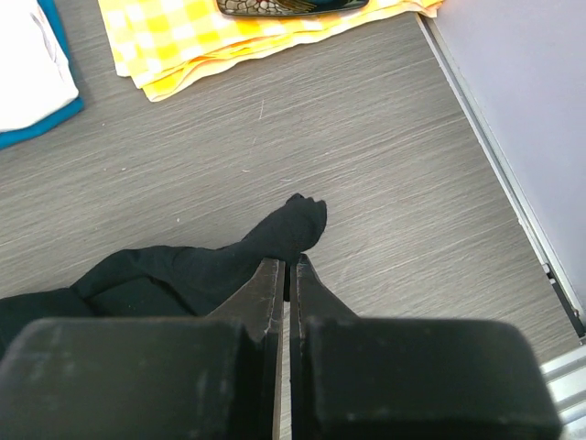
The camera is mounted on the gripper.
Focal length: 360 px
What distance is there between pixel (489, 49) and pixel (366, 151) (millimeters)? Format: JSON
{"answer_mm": 203}
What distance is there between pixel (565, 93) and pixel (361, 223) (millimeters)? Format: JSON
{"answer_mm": 247}
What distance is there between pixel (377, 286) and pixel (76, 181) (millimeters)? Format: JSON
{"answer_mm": 364}
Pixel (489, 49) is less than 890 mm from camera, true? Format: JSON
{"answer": true}
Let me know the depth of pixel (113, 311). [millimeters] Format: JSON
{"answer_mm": 337}
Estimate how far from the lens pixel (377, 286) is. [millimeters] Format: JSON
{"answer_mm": 397}
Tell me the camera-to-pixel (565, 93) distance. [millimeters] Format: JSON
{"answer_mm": 366}
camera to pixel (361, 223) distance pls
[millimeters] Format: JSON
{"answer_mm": 411}
